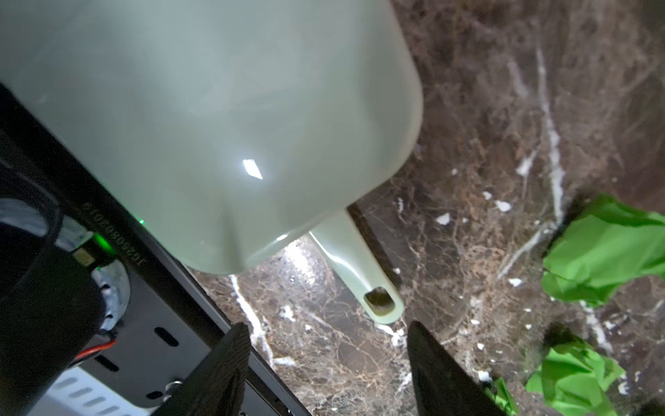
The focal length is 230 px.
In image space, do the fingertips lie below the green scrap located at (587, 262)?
Yes
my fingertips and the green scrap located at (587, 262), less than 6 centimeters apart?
No
